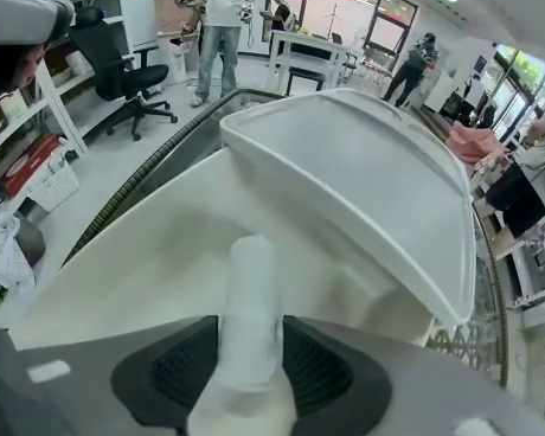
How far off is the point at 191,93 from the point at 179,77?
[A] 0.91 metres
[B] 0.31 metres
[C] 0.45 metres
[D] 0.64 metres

D

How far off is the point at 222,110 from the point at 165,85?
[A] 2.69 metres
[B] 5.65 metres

A

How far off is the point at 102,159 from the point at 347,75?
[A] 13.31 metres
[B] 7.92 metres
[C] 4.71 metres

C

